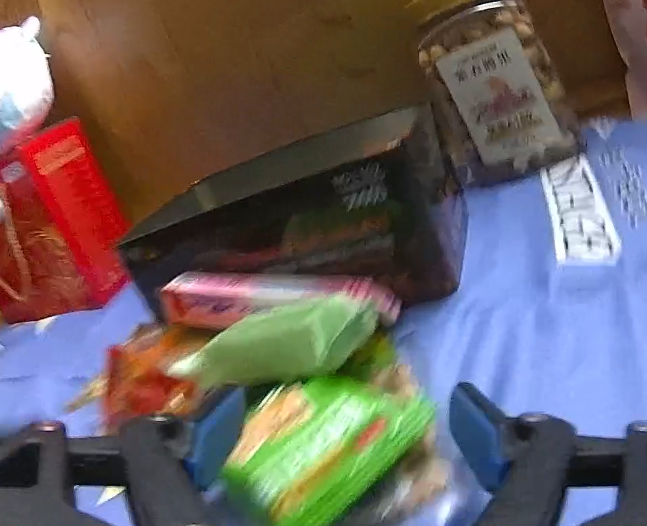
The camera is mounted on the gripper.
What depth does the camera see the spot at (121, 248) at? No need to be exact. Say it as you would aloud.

three hundred sixteen millimetres

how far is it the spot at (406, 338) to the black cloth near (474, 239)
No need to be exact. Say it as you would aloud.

black cloth not visible

